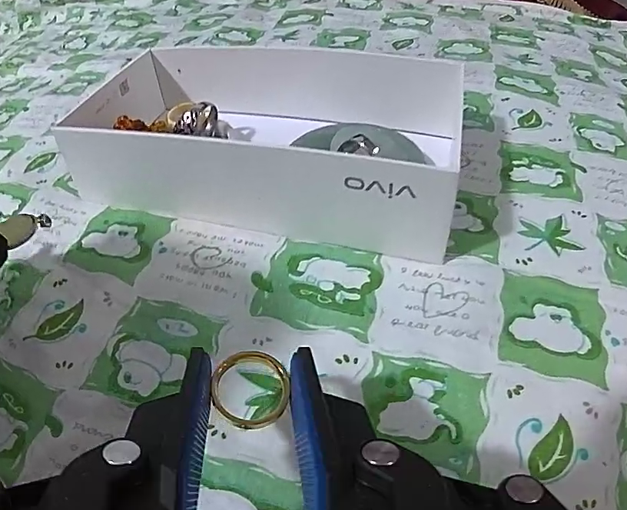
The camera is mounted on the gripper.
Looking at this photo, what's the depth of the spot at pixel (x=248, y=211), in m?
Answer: 0.193 m
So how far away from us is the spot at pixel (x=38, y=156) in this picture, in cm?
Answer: 25.3 cm
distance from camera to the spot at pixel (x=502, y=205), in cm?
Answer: 20.3 cm
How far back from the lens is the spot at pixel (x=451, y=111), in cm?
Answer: 22.7 cm
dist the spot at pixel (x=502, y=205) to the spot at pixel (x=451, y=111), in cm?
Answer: 5.7 cm
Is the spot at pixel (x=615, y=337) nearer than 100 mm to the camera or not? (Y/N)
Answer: N
